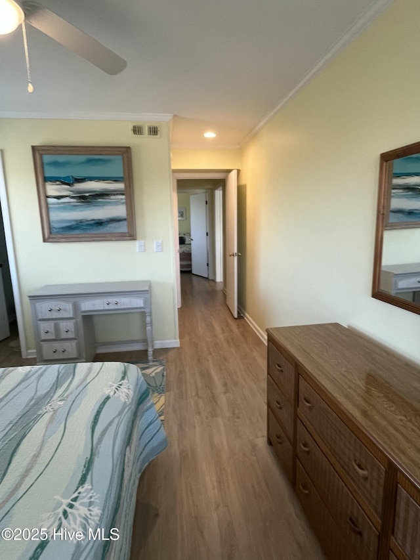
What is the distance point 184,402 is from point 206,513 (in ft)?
3.14

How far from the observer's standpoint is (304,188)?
2342 millimetres

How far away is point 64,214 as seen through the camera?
3.03 meters

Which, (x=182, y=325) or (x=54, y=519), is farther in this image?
(x=182, y=325)

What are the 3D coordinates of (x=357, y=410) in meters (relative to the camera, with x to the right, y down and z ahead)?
(0.50, 0.44, 1.03)

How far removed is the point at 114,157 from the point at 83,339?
5.86 ft

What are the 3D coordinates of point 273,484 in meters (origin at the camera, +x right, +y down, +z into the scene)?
(0.35, 1.12, 1.67)

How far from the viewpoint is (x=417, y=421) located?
962 mm

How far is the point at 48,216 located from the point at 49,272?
0.57 m

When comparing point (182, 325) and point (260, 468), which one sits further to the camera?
point (182, 325)

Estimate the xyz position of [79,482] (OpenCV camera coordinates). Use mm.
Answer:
(-376, 583, 872)

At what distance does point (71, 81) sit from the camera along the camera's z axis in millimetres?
2209

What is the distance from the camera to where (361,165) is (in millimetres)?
1684

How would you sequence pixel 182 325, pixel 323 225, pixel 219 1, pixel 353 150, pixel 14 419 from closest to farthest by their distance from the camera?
pixel 14 419 → pixel 219 1 → pixel 353 150 → pixel 323 225 → pixel 182 325

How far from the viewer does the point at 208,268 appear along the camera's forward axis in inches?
292

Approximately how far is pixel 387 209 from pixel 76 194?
8.86ft

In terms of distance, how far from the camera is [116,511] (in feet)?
2.95

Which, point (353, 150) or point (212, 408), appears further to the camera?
point (212, 408)

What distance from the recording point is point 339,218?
1.92m

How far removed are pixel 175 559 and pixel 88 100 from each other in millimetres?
3124

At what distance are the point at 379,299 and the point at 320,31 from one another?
4.90 ft

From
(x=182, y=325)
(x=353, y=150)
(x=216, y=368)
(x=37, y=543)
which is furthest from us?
(x=182, y=325)

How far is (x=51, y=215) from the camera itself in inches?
119
